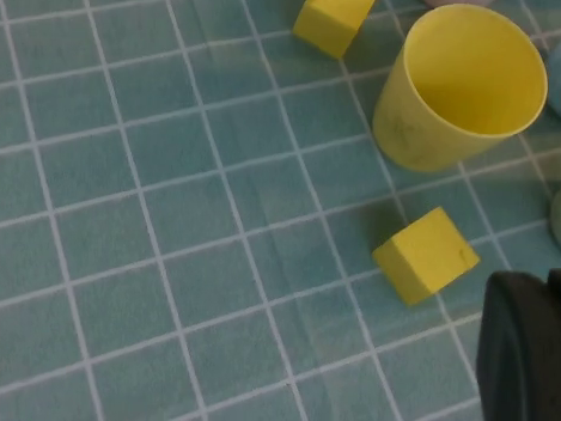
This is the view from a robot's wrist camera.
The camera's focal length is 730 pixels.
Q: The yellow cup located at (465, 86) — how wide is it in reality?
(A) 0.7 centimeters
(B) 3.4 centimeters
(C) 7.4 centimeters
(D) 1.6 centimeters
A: C
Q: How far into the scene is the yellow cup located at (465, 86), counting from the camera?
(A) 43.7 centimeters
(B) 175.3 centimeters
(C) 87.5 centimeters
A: A
